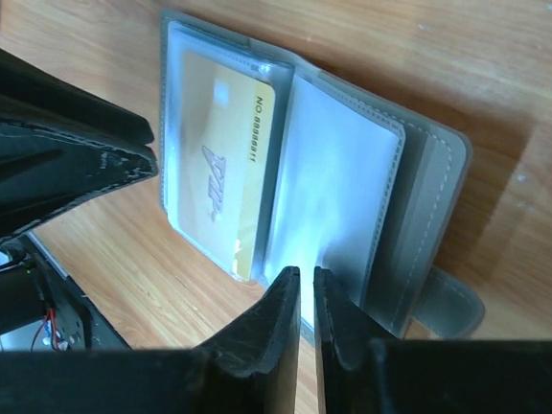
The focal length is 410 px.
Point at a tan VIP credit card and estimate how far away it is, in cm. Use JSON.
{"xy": [229, 101], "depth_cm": 15.5}
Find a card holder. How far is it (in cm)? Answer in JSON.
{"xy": [367, 168], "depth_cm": 12.2}
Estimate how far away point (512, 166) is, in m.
0.112
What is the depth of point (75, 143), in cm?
14.9
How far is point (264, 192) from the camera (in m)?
0.160
